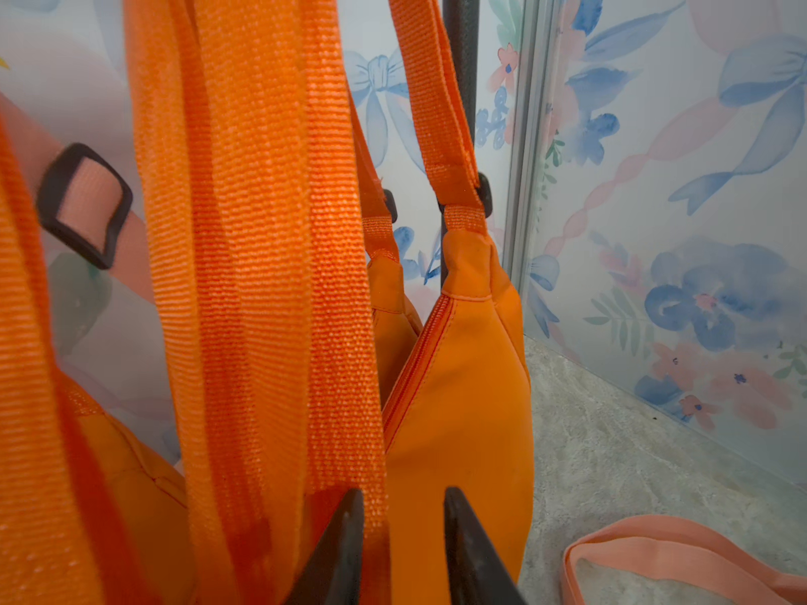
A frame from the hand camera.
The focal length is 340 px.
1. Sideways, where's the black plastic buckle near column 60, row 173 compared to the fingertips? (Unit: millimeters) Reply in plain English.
Centering the tool tip on the black plastic buckle near column 60, row 173 calls for a sideways translation of 124 mm left.
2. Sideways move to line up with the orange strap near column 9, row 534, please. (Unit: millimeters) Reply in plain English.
Lining my fingers up with the orange strap near column 9, row 534 takes a sideways move of 75 mm left.
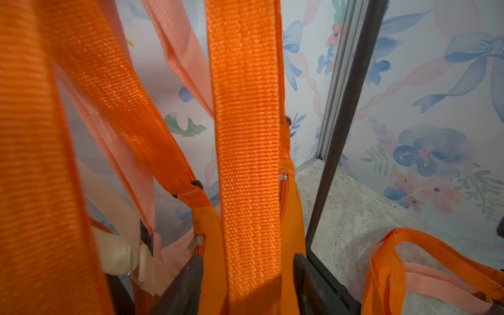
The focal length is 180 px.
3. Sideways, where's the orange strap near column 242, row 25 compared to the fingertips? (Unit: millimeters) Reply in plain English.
Centering the tool tip on the orange strap near column 242, row 25 calls for a sideways translation of 2 mm left.
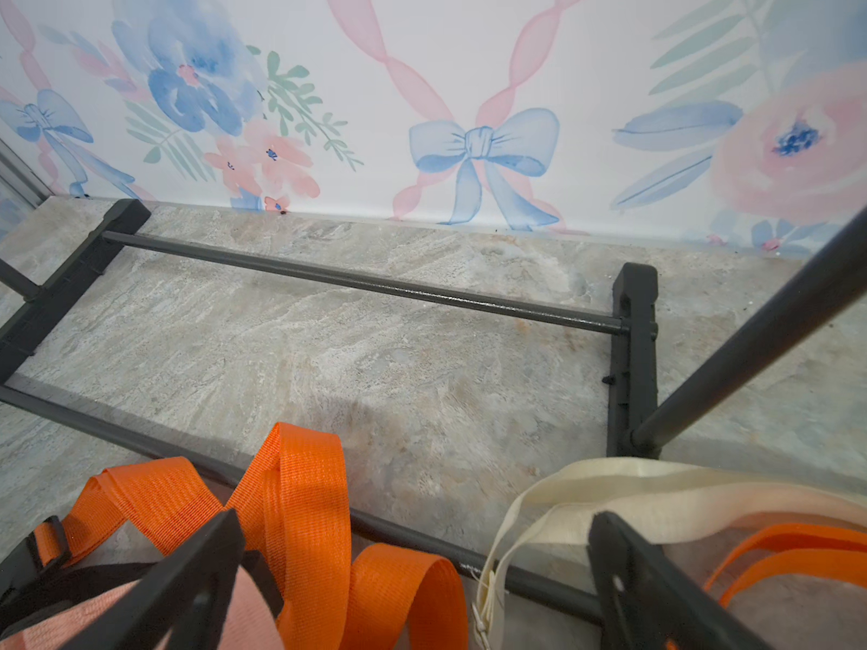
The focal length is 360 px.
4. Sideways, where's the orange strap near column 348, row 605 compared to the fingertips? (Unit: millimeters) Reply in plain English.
Centering the tool tip on the orange strap near column 348, row 605 calls for a sideways translation of 37 mm left.
